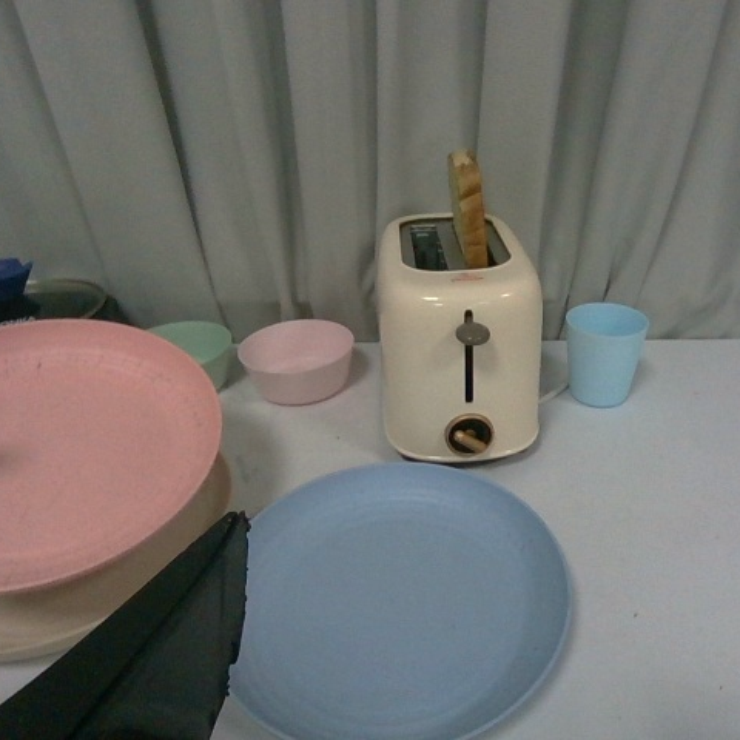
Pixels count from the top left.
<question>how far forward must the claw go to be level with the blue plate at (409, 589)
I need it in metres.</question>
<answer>approximately 0.205 m</answer>
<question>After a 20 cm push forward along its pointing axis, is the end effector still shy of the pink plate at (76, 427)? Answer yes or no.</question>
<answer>yes</answer>
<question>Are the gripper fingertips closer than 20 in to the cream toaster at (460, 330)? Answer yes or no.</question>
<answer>yes</answer>
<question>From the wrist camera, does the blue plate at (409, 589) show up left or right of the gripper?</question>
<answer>left</answer>
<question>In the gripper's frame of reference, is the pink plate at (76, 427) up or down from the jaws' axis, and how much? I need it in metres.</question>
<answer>0.181 m down</answer>
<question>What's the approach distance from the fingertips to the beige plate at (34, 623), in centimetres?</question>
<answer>approximately 18.0 cm</answer>
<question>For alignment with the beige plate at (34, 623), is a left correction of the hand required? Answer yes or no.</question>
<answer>yes</answer>
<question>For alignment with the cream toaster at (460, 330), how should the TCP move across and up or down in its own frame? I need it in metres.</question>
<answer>0.016 m right; 0.123 m down</answer>
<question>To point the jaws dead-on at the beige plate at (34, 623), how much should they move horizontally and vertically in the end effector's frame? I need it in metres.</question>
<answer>0.257 m left; 0.261 m down</answer>
